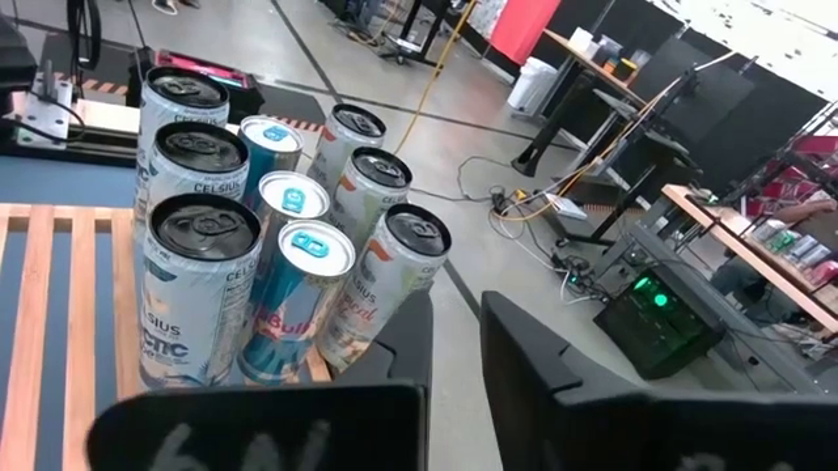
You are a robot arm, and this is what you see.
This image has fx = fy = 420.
From where the picture was taken, the tall white can at (185, 97) is about 0.29 meters away.
From the end effector fingertips to the black-topped can at (402, 257) it is 0.18 meters.
To point straight at the tall white can at (185, 97), the robot's hand shifts in its camera picture up.
The horizontal offset in the image from the tool tip to the tall white can at (185, 97) is 0.18 meters to the left.
